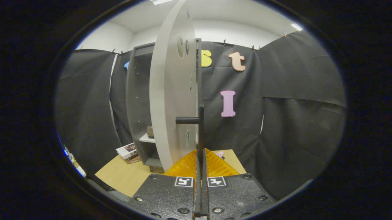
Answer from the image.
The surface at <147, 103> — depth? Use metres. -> 0.596 m.
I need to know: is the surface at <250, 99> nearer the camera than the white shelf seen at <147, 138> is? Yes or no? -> No.
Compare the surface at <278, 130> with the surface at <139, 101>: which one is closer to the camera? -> The surface at <139, 101>.
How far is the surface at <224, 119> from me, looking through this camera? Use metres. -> 0.943 m.
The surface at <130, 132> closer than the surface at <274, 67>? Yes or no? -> No.
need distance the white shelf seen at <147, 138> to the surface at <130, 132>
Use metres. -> 0.601 m.
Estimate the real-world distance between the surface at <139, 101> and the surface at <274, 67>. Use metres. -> 1.211 m.
